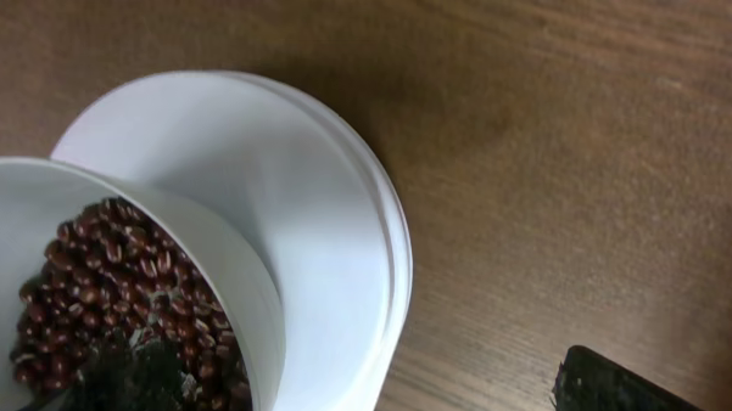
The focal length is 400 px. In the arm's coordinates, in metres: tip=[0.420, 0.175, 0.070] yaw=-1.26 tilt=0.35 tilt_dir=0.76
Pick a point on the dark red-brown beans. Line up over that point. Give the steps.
Dark red-brown beans: at (111, 292)
Where the gripper would land: (393, 306)
Gap right in the image ≈ -0.094 m
Gap up in the image ≈ 0.005 m
Image right, in the arm's axes = (cos(yaw), sin(yaw)) = (cos(-1.26), sin(-1.26)) = (0.306, -0.952)
Image up, in the arm's axes = (-sin(yaw), cos(yaw)) = (0.952, 0.306)
Move = gap right × image right + gap up × image up = -0.094 × (0.306, -0.952) + 0.005 × (0.952, 0.306) = (-0.024, 0.091) m
Goal = tip + move = (0.420, 0.175) + (-0.024, 0.091) = (0.396, 0.266) m
Distance to move = √((-0.024)² + 0.091²) = 0.094 m
Lined up already (within 0.02 m)? 0.094 ≥ 0.02, so no
